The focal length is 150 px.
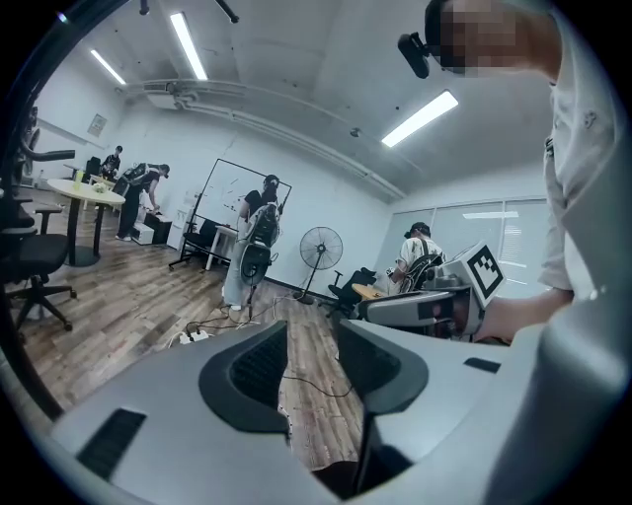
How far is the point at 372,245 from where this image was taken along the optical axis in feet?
10.852

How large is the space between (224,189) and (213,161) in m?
1.342

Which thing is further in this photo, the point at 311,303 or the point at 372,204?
the point at 372,204

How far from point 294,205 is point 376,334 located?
9.869 feet

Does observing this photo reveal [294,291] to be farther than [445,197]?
Yes

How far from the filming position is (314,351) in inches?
54.66

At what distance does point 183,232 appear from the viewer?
2249 millimetres

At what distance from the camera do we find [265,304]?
6.471 ft

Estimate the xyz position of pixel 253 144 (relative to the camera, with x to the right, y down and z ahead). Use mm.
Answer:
(-1254, -2210, 2598)

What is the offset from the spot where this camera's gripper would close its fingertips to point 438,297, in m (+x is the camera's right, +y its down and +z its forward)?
(0.125, -0.003, 0.018)

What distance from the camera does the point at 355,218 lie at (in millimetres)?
3196

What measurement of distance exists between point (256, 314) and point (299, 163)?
2.887 m

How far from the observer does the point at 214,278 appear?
2013mm

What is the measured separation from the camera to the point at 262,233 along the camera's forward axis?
56.94 inches

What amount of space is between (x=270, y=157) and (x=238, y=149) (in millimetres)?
695

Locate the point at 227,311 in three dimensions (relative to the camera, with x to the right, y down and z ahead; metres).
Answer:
(-0.951, 0.674, 1.454)

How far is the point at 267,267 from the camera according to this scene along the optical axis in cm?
159.6

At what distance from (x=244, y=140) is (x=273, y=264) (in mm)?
2695

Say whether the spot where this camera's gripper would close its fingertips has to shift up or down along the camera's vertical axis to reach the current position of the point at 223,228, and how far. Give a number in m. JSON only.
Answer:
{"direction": "up", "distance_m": 0.407}

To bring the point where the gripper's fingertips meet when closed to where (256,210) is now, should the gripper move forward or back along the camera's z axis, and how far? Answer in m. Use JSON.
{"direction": "forward", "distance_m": 1.308}

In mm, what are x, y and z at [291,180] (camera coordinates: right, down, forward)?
(-443, -1433, 2845)

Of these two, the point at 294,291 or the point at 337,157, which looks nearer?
the point at 337,157

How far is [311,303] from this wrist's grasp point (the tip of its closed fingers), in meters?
2.719

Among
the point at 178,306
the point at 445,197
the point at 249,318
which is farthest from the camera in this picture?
the point at 445,197

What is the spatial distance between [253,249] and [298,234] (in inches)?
62.10

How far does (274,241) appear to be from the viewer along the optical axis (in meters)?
1.550

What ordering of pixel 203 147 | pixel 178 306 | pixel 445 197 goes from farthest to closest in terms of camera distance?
pixel 203 147 → pixel 445 197 → pixel 178 306
